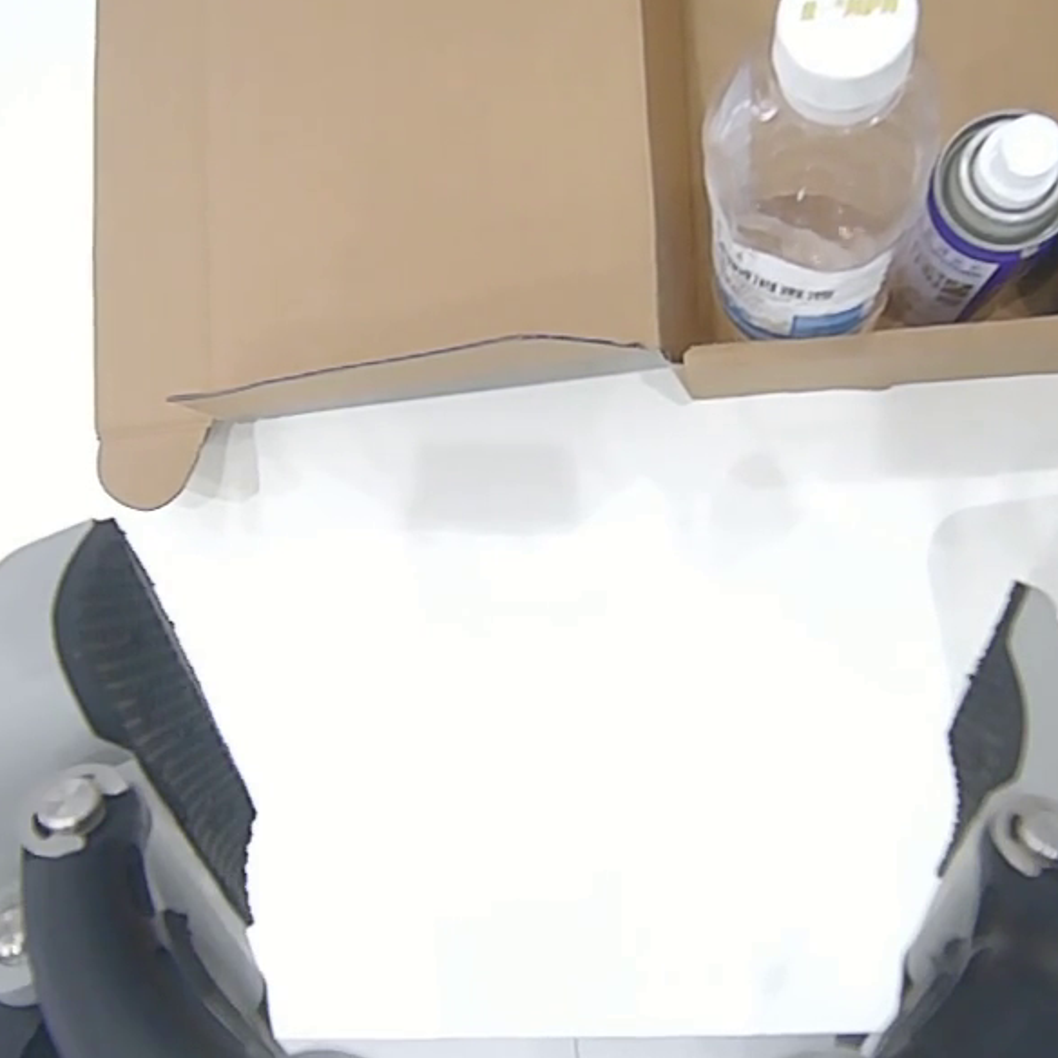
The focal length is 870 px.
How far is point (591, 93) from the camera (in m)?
0.315
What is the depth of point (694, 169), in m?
0.361
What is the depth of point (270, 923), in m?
0.403
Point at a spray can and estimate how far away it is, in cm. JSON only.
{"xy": [1006, 182], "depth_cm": 24.5}
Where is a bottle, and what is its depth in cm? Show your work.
Location: (821, 134)
Endpoints: (705, 151), (935, 136)
Apparent size = √((935 - 705)² + (151 - 136)²) = 230 px
Real size ≈ 6.1 cm
Depth = focal length × real size / apparent size = 870 × 6.1 / 230 = 23.1 cm
